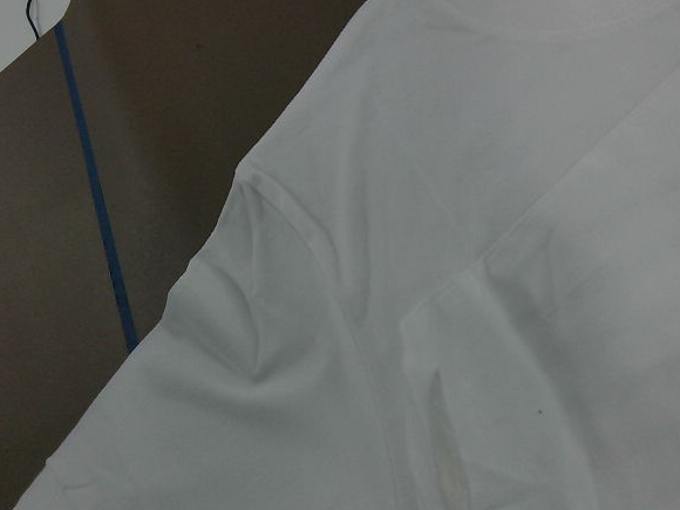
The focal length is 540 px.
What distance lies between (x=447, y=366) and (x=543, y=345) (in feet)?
0.157

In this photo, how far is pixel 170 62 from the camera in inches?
15.60

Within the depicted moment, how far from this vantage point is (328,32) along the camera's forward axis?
1.117 feet

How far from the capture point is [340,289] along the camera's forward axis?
308 millimetres

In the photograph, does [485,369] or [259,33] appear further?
[259,33]

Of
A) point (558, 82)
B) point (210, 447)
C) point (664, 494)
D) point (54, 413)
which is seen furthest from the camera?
point (54, 413)

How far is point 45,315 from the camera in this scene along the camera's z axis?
0.409 meters

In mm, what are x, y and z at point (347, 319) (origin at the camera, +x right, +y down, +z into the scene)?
(4, 36, 303)

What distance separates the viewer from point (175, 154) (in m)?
0.380

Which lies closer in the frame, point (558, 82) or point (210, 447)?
point (558, 82)

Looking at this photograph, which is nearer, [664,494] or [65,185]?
[664,494]

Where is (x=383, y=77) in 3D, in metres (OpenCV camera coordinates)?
(0.026, -0.104, 0.318)

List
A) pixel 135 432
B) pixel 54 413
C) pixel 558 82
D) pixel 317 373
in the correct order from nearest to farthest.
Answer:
pixel 558 82 → pixel 317 373 → pixel 135 432 → pixel 54 413

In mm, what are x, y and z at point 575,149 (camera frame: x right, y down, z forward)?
(115, -52, 265)

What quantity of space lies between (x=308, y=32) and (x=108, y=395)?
0.276m

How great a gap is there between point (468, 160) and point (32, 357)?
0.347 metres

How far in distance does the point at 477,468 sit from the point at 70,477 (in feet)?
0.913

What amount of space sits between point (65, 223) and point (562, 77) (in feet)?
1.181

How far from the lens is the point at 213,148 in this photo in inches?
14.40

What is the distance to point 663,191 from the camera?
24.5 centimetres

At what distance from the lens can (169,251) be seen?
0.367m

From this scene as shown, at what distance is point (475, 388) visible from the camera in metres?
0.266

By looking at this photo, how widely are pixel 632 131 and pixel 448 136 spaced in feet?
0.292
